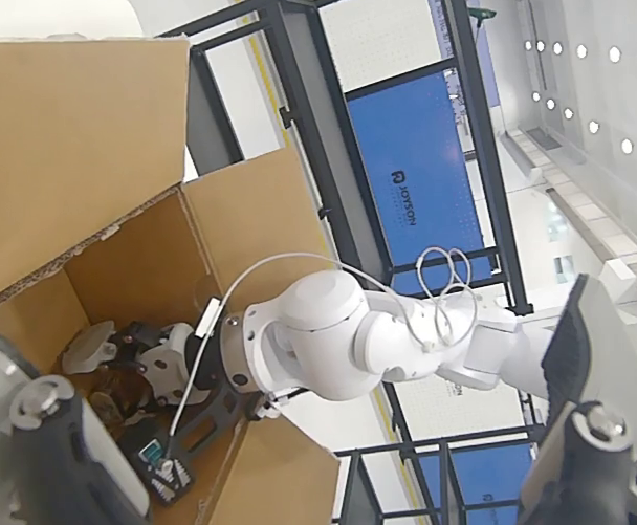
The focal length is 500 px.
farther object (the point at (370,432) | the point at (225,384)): The point at (370,432).
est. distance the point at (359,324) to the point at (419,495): 383.1 cm.
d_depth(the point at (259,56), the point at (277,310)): 263.5 cm.
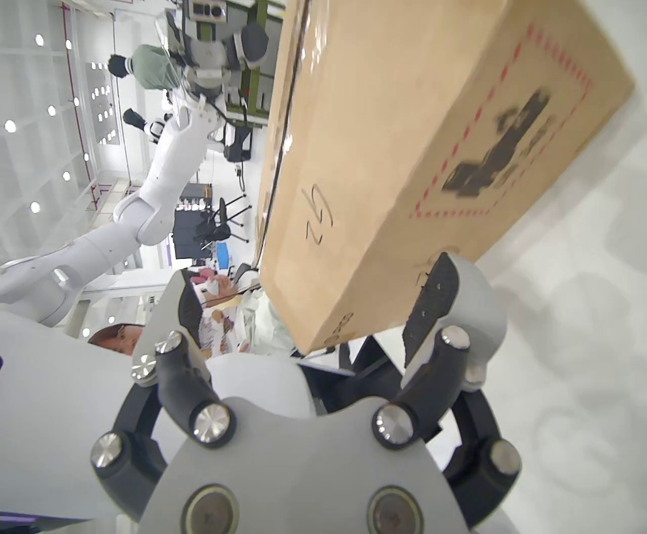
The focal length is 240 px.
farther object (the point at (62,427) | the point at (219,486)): The point at (62,427).
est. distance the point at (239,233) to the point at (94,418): 354.4 cm.
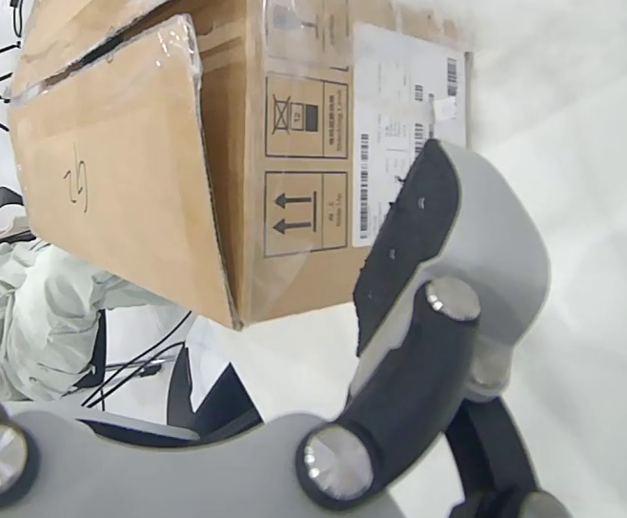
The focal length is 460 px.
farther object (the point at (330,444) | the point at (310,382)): The point at (310,382).
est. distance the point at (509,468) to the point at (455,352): 2.1 cm.
